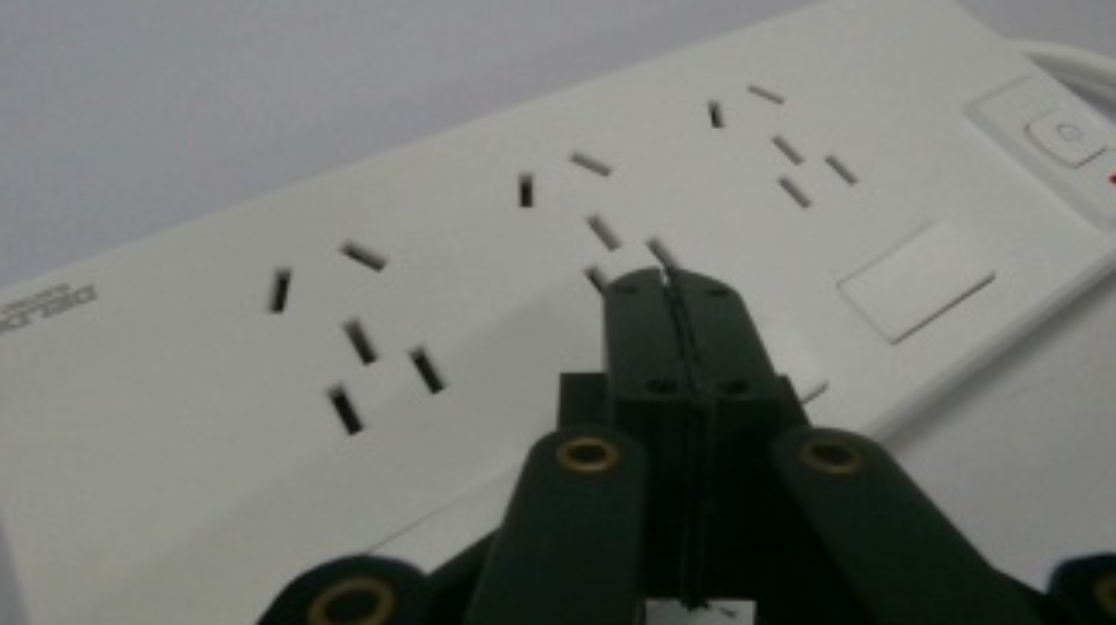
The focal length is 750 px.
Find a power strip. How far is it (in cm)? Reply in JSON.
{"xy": [253, 388], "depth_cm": 10.5}
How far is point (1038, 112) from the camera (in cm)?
16.3
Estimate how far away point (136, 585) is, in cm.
8.9
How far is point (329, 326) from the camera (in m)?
0.112
